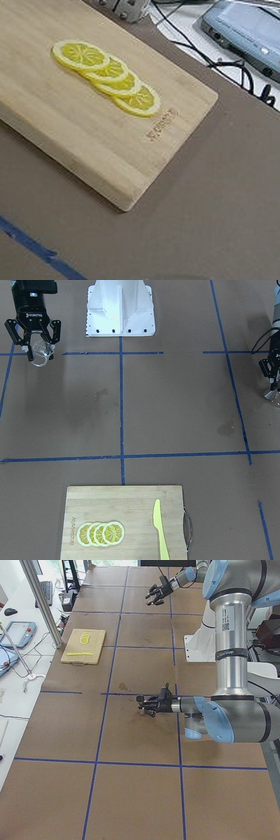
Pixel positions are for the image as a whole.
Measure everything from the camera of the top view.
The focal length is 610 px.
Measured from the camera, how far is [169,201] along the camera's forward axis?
1.825ft

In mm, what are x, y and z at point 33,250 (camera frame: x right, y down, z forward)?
(-77, 80, 451)

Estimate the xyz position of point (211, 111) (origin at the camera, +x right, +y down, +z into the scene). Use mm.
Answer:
(82, -33, 700)

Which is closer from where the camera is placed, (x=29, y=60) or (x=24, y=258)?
(x=24, y=258)

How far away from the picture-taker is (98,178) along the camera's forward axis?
51.6cm

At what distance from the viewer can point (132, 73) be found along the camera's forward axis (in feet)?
2.08

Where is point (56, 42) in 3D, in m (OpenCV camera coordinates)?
(-0.087, -0.101, 0.626)

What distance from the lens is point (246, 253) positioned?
1.810 ft

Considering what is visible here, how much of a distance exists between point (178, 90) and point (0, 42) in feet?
0.66

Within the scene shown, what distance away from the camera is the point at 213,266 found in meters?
0.52

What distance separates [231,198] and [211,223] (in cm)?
4.9

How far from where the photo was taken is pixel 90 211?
504 millimetres

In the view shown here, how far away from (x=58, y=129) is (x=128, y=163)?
2.67 inches

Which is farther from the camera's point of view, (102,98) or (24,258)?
(102,98)

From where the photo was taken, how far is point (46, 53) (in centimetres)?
60.6

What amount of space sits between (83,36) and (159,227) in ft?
0.80

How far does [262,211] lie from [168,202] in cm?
10.7

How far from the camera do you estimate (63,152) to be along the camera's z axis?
1.704 feet

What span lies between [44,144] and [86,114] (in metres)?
0.06

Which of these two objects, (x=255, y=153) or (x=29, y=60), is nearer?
(x=29, y=60)

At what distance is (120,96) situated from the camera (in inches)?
23.54

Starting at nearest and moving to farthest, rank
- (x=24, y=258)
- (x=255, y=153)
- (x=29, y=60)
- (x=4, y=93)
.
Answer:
(x=24, y=258)
(x=4, y=93)
(x=29, y=60)
(x=255, y=153)

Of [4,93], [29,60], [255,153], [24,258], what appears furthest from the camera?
[255,153]
